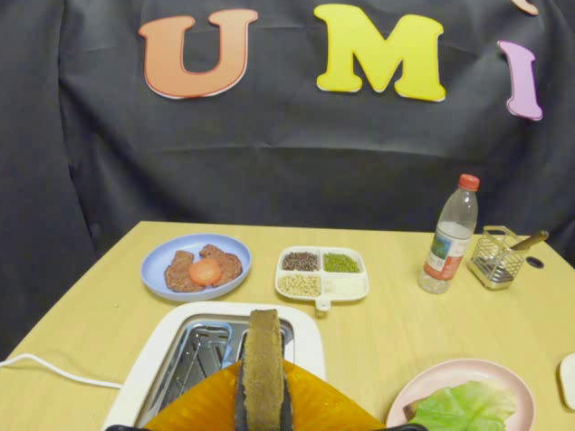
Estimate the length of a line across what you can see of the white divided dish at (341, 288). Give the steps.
True size ≈ 16.3 cm
Edge pixels: (275, 278), (368, 278)
Size in the image = 368 - 275 = 93 px
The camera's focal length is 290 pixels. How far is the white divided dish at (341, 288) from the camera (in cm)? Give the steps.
Distance = focal length * true size / size in the image = 290 * 16.3 / 93 = 50.8 cm
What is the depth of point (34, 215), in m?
0.57
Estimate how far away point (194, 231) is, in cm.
68.5
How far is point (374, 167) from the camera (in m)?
0.72
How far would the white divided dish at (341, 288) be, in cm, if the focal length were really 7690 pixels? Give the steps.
Distance = focal length * true size / size in the image = 7690 * 16.3 / 93 = 1347.8 cm
